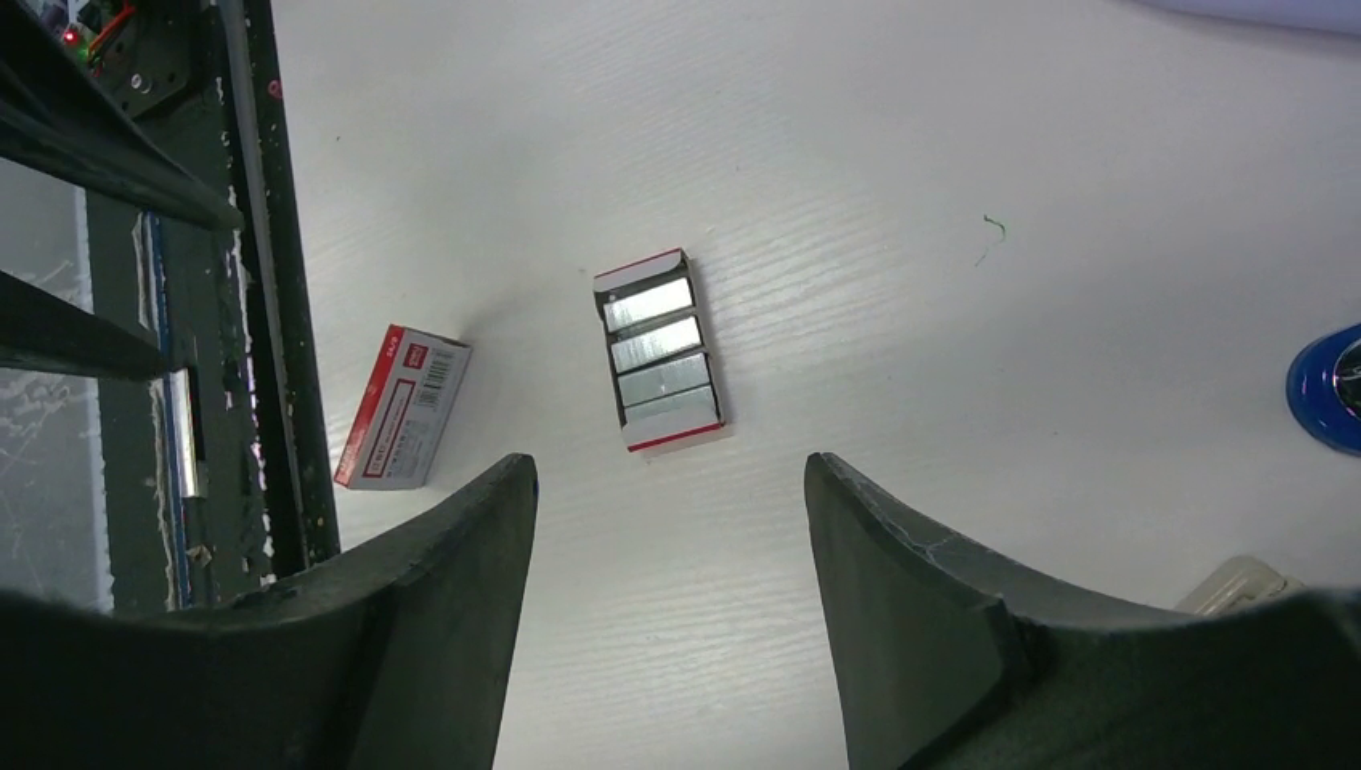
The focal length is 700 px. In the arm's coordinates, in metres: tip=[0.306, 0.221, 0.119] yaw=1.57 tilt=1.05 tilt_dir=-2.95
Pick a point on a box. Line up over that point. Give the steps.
Box: pixel (422, 360)
Where the gripper would land: (773, 471)
Offset right in the image ≈ -0.140 m
Offset up in the image ≈ 0.047 m
Image right, in the arm's axes = (cos(yaw), sin(yaw)) = (cos(1.57), sin(1.57)) = (0.001, 1.000)
Image up, in the arm's axes = (-sin(yaw), cos(yaw)) = (-1.000, 0.001)
Move = offset right × image right + offset up × image up = -0.140 × (0.001, 1.000) + 0.047 × (-1.000, 0.001) = (-0.047, -0.140) m
New position = tip + move = (0.306, 0.221) + (-0.047, -0.140) = (0.259, 0.081) m
Length of the move = √((-0.047)² + (-0.140)²) = 0.148 m
Lined up to begin with (within 0.02 m)? 0.148 ≥ 0.02, so no
